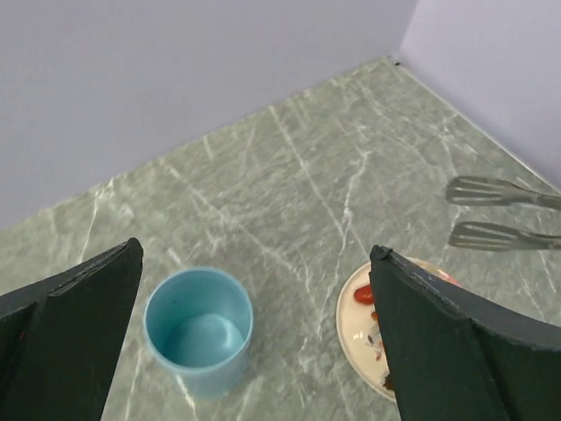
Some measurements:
From where this photo was taken, how far away is point (544, 91)?
73.3 centimetres
depth from camera for point (41, 106)
49.3 centimetres
How far does point (16, 185) lie from the point of view of this shot?
55.2 centimetres
How far is point (500, 398) from me, looking through this camera?
6.6 centimetres
What depth does the camera see point (543, 85) at?
72.9 centimetres
What's the z-distance of point (408, 48) from the camera?
92.4 centimetres
Let me know the depth of point (288, 246).
61.9 centimetres
